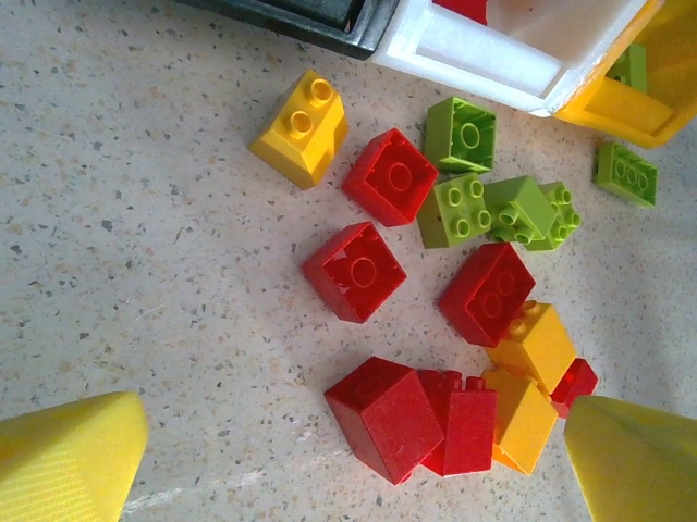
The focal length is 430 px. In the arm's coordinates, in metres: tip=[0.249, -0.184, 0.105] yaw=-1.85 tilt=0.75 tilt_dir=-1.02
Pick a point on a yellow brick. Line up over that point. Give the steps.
Yellow brick: pixel (526, 415)
Going straight down, the gripper lands at: (231, 354)
Offset right in the image ~ 0.143 m
Offset up in the image ~ -0.038 m
Image right, in the arm's axes = (cos(yaw), sin(yaw)) = (cos(-1.85), sin(-1.85)) = (-0.276, -0.961)
Image up, in the arm's axes = (-sin(yaw), cos(yaw)) = (0.961, -0.276)
Move = offset right * image right + offset up * image up = 0.143 * (-0.276, -0.961) + (-0.038) * (0.961, -0.276) = (-0.076, -0.127) m
Target = tip + move = (0.249, -0.184) + (-0.076, -0.127) = (0.173, -0.311) m
Distance to move = sqrt((-0.076)**2 + (-0.127)**2) = 0.148 m
Lined up already (within 0.02 m)? 0.148 >= 0.02, so no
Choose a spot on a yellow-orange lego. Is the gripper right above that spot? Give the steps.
Yellow-orange lego: pixel (303, 136)
Going straight down, the gripper lands at: (231, 354)
Offset right in the image ~ 0.017 m
Offset up in the image ~ 0.085 m
Image right, in the arm's axes = (cos(yaw), sin(yaw)) = (cos(-1.85), sin(-1.85)) = (-0.276, -0.961)
Image up, in the arm's axes = (-sin(yaw), cos(yaw)) = (0.961, -0.276)
Move = offset right * image right + offset up * image up = 0.017 * (-0.276, -0.961) + 0.085 * (0.961, -0.276) = (0.077, -0.040) m
Target = tip + move = (0.249, -0.184) + (0.077, -0.040) = (0.326, -0.224) m
Distance to move = sqrt(0.077**2 + (-0.040)**2) = 0.087 m
Lined up (within 0.02 m)? 0.087 >= 0.02, so no
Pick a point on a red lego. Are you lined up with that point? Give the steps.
Red lego: pixel (390, 179)
Going straight down, the gripper lands at: (231, 354)
Offset right in the image ~ 0.063 m
Offset up in the image ~ 0.075 m
Image right, in the arm's axes = (cos(yaw), sin(yaw)) = (cos(-1.85), sin(-1.85)) = (-0.276, -0.961)
Image up, in the arm's axes = (-sin(yaw), cos(yaw)) = (0.961, -0.276)
Move = offset right * image right + offset up * image up = 0.063 * (-0.276, -0.961) + 0.075 * (0.961, -0.276) = (0.055, -0.081) m
Target = tip + move = (0.249, -0.184) + (0.055, -0.081) = (0.304, -0.265) m
Distance to move = sqrt(0.055**2 + (-0.081)**2) = 0.098 m
Lined up (within 0.02 m)? 0.098 >= 0.02, so no
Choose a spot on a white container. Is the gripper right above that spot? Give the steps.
White container: pixel (526, 62)
Going straight down, the gripper lands at: (231, 354)
Offset right in the image ~ 0.130 m
Offset up in the image ~ 0.139 m
Image right, in the arm's axes = (cos(yaw), sin(yaw)) = (cos(-1.85), sin(-1.85)) = (-0.276, -0.961)
Image up, in the arm's axes = (-sin(yaw), cos(yaw)) = (0.961, -0.276)
Move = offset right * image right + offset up * image up = 0.130 * (-0.276, -0.961) + 0.139 * (0.961, -0.276) = (0.098, -0.163) m
Target = tip + move = (0.249, -0.184) + (0.098, -0.163) = (0.347, -0.347) m
Distance to move = sqrt(0.098**2 + (-0.163)**2) = 0.190 m
Lined up (within 0.02 m)? 0.190 >= 0.02, so no
